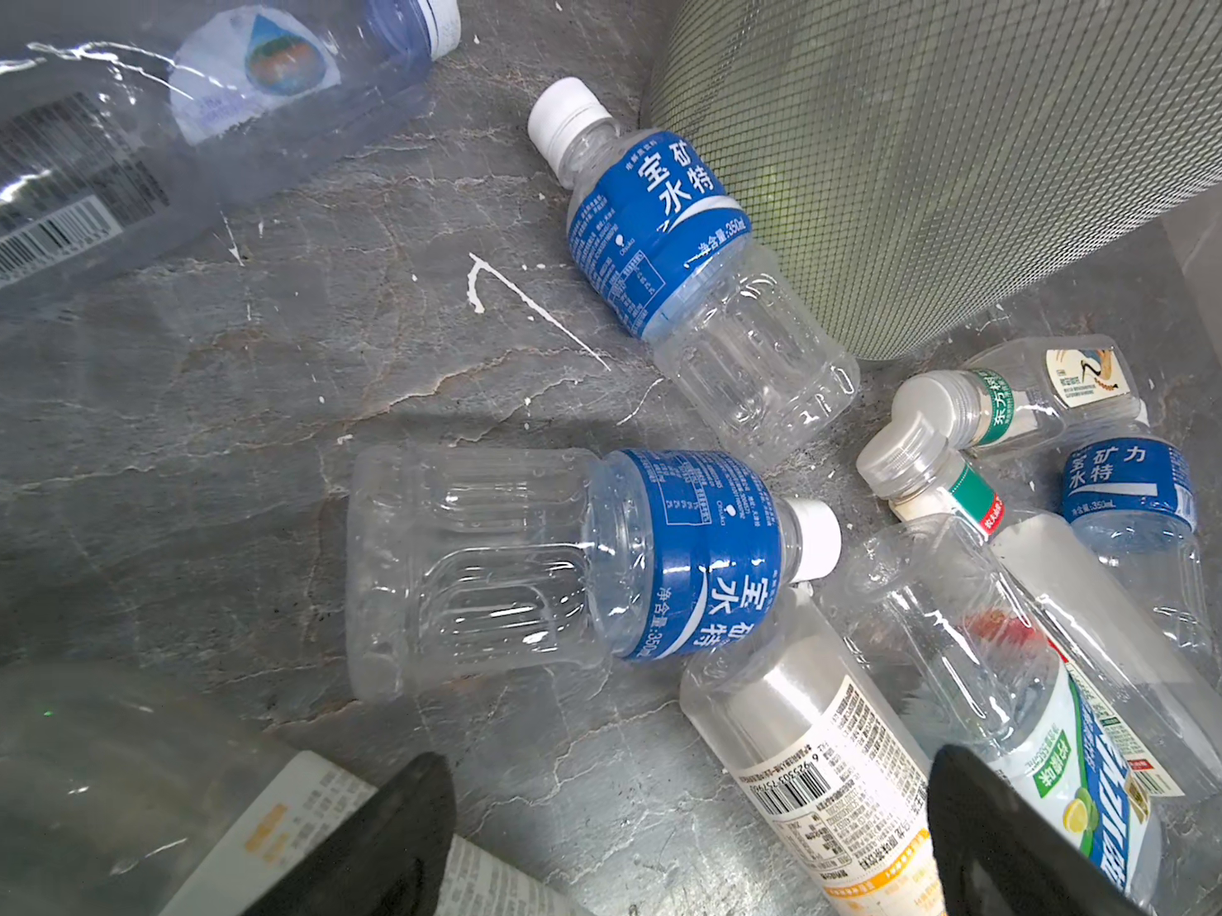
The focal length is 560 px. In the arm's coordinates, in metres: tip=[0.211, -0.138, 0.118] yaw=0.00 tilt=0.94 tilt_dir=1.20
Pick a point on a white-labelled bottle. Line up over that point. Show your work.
White-labelled bottle: at (786, 707)
Spot straight below the gripper: (540, 755)
Gap right in the picture ≈ 0.063 m
Gap up in the picture ≈ 0.014 m
Picture right, in the arm's axes = (cos(yaw), sin(yaw)) = (cos(0.00), sin(0.00)) = (1.000, 0.000)
Picture up, in the arm's axes = (-sin(yaw), cos(yaw)) = (0.000, 1.000)
Move = gap right * picture right + gap up * picture up = 0.063 * (1.000, 0.000) + 0.014 * (0.000, 1.000) = (0.063, 0.014) m
Goal = tip + move = (0.211, -0.138) + (0.063, 0.014) = (0.274, -0.124) m
Length of the move = sqrt(0.063^2 + 0.014^2) = 0.065 m
Lined up before the move (within 0.02 m)? 0.065 >= 0.02, so no
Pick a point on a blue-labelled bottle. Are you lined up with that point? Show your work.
Blue-labelled bottle: at (691, 283)
Spot straight below the gripper: (540, 755)
Gap right in the picture ≈ 0.027 m
Gap up in the picture ≈ 0.148 m
Picture right, in the arm's axes = (cos(yaw), sin(yaw)) = (cos(0.00), sin(0.00)) = (1.000, 0.000)
Picture up, in the arm's axes = (-sin(yaw), cos(yaw)) = (0.000, 1.000)
Move = gap right * picture right + gap up * picture up = 0.027 * (1.000, 0.000) + 0.148 * (0.000, 1.000) = (0.027, 0.148) m
Goal = tip + move = (0.211, -0.138) + (0.027, 0.148) = (0.238, 0.010) m
Length of the move = sqrt(0.027^2 + 0.148^2) = 0.150 m
Lined up (within 0.02 m)? 0.150 >= 0.02, so no
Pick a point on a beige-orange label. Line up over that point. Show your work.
Beige-orange label: at (840, 793)
Spot straight below the gripper: (540, 755)
Gap right in the picture ≈ 0.082 m
Gap up in the picture ≈ -0.010 m
Picture right, in the arm's axes = (cos(yaw), sin(yaw)) = (cos(0.00), sin(0.00)) = (1.000, 0.000)
Picture up, in the arm's axes = (-sin(yaw), cos(yaw)) = (0.000, 1.000)
Move = gap right * picture right + gap up * picture up = 0.082 * (1.000, 0.000) + (-0.010) * (0.000, 1.000) = (0.082, -0.010) m
Goal = tip + move = (0.211, -0.138) + (0.082, -0.010) = (0.293, -0.148) m
Length of the move = sqrt(0.082^2 + (-0.010)^2) = 0.083 m
Lined up before the move (within 0.02 m)? 0.083 >= 0.02, so no
